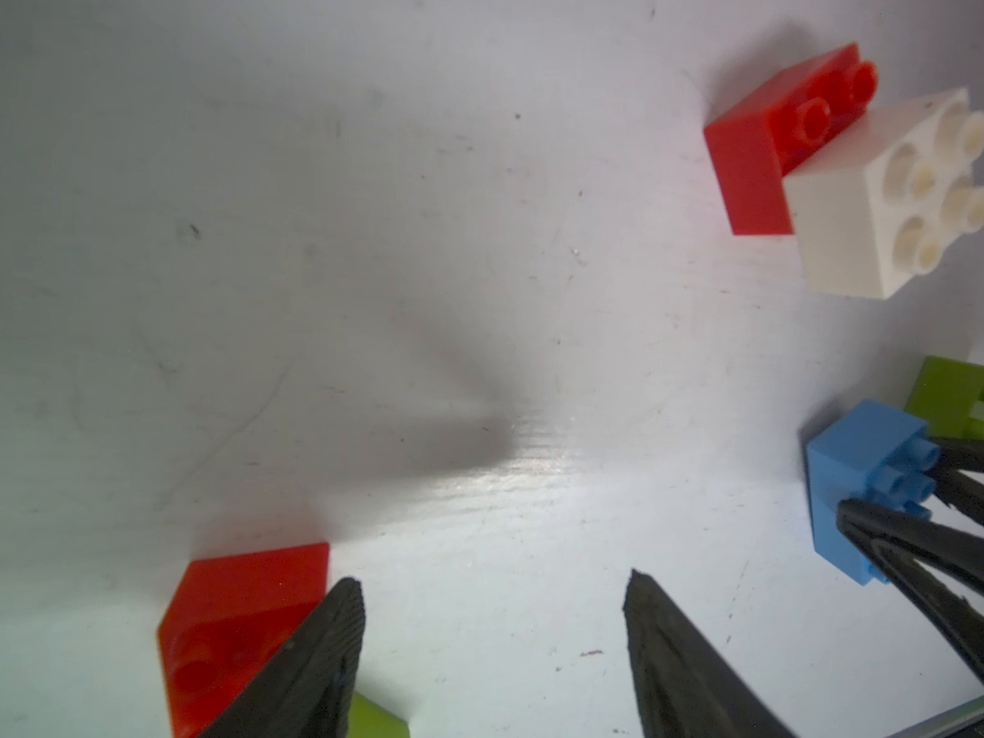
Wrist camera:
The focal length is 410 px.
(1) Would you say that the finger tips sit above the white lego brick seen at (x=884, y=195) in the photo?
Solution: No.
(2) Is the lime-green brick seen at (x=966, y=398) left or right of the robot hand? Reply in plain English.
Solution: Should be right.
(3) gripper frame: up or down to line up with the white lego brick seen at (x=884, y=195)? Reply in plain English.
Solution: Shift up.
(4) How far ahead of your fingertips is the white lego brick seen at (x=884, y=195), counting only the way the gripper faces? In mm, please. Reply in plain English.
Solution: About 33 mm, forward only.
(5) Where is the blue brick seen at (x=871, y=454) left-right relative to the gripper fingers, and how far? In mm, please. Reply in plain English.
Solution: Something like 132 mm right.
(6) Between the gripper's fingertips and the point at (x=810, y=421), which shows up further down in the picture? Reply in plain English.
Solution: The gripper's fingertips are further down in the picture.
